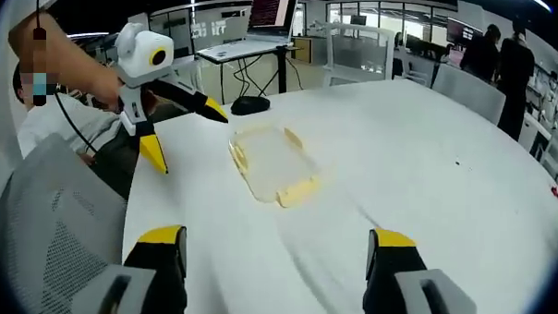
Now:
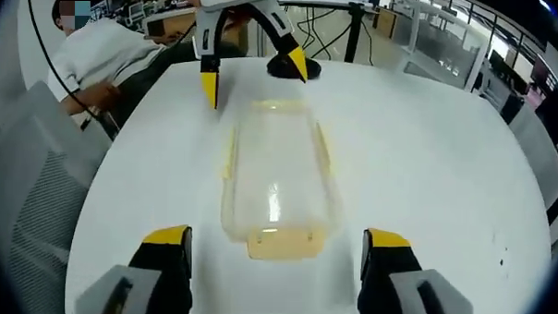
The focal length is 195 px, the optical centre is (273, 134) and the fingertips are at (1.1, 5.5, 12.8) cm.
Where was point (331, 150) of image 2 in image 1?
[299, 141]
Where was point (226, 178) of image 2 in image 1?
[244, 173]
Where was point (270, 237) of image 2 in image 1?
[290, 188]
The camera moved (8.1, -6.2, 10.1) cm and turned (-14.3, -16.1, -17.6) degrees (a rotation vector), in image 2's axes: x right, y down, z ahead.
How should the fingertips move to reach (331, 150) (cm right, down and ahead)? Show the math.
In image 1: (299, 141)
Lens distortion: small
Corrected for the turn = (299, 141) rotated by (14.3, 16.1, 17.6) degrees = (363, 108)
Shift in y = 108 - 150 = -42 px
Pixels from centre = 108 - 134 = -26 px
Depth = (focal length * move down - pixels from centre * move ahead) / shift = (195 * (-6.2) - (-26) * 10.1) / (-42) = (-1209 - (-262.6)) / (-42) = -946.4 / (-42) = 22.5 cm
Right of the camera ~ 6.9 cm
Down from the camera ~ 2.0 cm
From the fingertips = (right, down, depth) - fingertips = (6.9, 2.0, 22.5) - (1.1, 5.5, 12.8) = (5.8, -3.5, 9.7) cm
Is that point where the fingertips would close? no
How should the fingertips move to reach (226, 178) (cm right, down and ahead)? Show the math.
In image 1: (244, 173)
Lens distortion: small
Corrected for the turn = (244, 173) rotated by (14.3, 16.1, 17.6) degrees = (296, 122)
Shift in x = 296 - 226 = 70 px
Pixels from centre = 296 - 273 = 23 px
Depth = (focal length * move right - pixels from centre * move ahead) / shift = (195 * 8.1 - 23 * 10.1) / 70 = (1579.5 - 232.3) / 70 = 1347.2 / 70 = 19.2 cm
Right of the camera ~ -4.8 cm
Down from the camera ~ 4.5 cm
From the fingertips = (right, down, depth) - fingertips = (-4.8, 4.5, 19.2) - (1.1, 5.5, 12.8) = (-5.9, -1.0, 6.4) cm
Is that point where the fingertips would close? no
